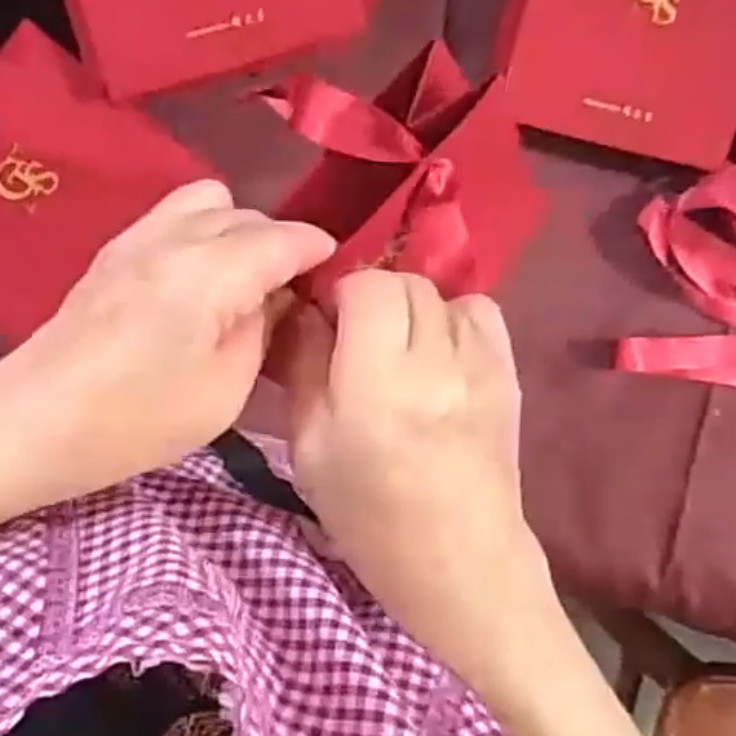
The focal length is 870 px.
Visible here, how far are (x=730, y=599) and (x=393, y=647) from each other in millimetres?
381

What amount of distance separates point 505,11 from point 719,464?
31.6 centimetres

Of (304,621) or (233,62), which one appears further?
(233,62)

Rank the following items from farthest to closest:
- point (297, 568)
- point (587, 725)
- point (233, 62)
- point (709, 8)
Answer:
point (709, 8) → point (233, 62) → point (587, 725) → point (297, 568)

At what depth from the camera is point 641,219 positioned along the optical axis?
22.10 inches

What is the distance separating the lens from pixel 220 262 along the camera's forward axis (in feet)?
0.848

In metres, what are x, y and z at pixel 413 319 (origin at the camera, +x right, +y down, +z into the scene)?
(0.014, -0.016, 0.290)

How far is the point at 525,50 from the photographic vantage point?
0.527 meters

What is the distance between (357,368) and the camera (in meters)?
0.279

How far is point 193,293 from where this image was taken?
0.254 m

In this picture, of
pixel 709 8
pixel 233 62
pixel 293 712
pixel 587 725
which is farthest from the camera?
pixel 709 8

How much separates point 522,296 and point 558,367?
0.170 ft

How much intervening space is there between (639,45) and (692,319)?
0.172 metres

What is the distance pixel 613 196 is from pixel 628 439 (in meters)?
0.154

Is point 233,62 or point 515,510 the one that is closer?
point 515,510

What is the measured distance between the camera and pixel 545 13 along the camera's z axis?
0.520m

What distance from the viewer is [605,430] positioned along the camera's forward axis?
0.581 m

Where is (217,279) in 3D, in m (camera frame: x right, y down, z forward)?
(-0.045, -0.027, 0.258)

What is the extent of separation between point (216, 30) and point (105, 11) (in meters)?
0.058

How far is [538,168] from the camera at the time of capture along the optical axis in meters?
0.548

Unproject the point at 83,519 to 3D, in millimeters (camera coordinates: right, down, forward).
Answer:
(-91, 49, 271)

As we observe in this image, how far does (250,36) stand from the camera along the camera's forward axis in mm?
451

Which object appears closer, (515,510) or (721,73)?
(515,510)
